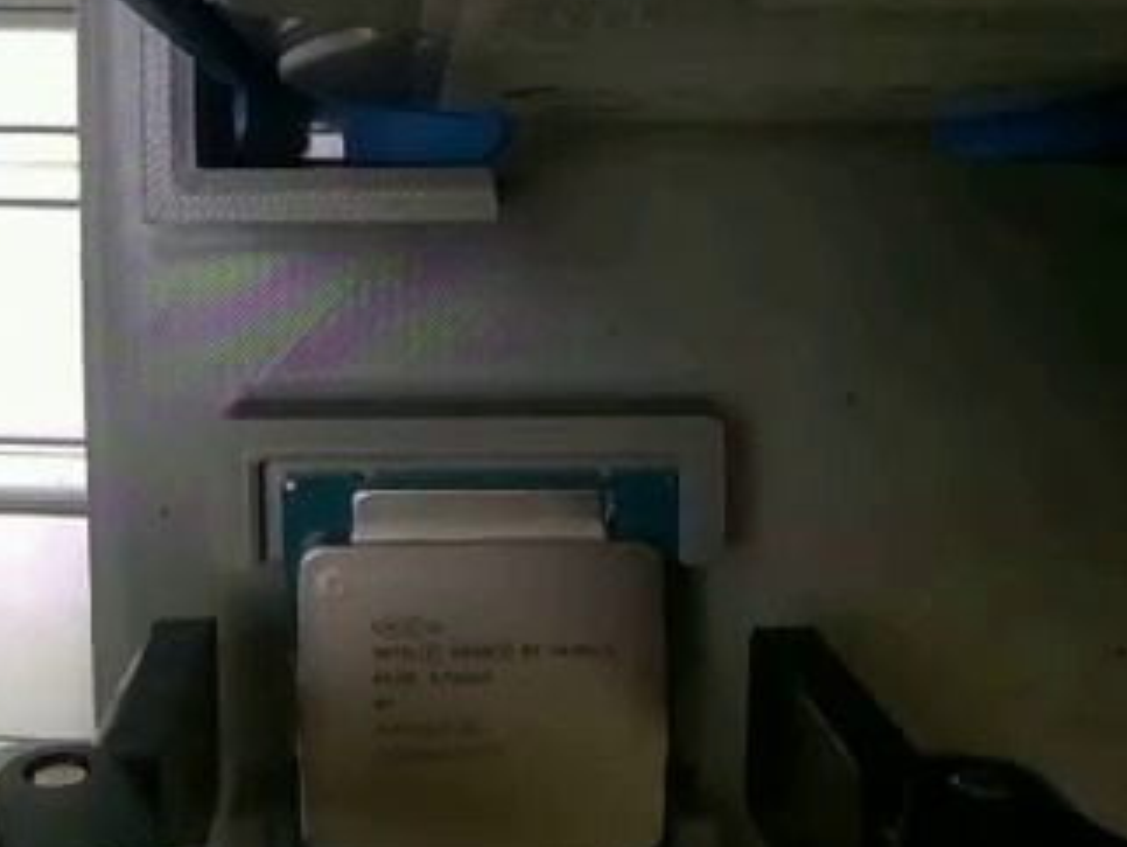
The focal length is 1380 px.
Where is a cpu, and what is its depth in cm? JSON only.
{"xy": [484, 705], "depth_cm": 15.6}
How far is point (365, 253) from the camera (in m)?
0.166
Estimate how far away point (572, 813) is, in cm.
15.6
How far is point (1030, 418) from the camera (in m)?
0.166
